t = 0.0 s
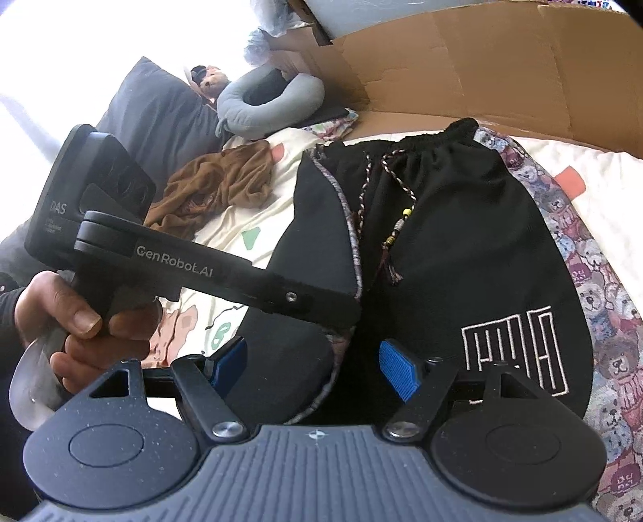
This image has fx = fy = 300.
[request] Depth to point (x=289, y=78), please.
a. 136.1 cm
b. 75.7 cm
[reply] b
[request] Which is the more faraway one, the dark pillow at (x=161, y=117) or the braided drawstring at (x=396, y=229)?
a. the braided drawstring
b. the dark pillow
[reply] b
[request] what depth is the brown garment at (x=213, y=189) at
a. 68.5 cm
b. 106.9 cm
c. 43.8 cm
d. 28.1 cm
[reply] a
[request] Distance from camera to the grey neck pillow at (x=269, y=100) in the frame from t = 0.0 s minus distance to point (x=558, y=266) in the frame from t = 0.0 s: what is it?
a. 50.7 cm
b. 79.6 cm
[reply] a
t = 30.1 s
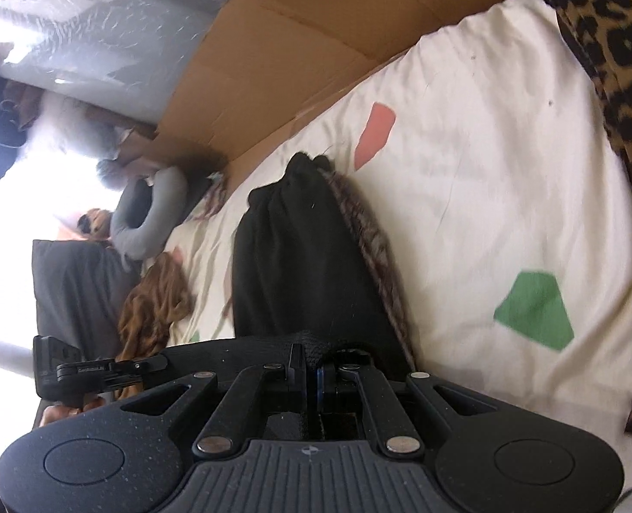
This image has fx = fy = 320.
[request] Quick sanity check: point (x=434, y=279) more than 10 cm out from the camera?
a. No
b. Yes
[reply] b
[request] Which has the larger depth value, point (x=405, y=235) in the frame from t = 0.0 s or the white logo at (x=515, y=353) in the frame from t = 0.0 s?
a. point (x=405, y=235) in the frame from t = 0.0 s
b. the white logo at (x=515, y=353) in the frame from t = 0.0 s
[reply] a
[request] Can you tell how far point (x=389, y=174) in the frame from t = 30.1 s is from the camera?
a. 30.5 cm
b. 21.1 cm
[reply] a
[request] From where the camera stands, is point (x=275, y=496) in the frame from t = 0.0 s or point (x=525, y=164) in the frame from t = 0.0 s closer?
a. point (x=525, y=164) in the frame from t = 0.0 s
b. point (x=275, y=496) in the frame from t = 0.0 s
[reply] b
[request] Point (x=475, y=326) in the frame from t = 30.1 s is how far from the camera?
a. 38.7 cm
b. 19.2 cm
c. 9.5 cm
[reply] b
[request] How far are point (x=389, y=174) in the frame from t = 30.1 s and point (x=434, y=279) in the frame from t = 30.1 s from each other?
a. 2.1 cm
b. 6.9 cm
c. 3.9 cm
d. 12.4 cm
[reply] d
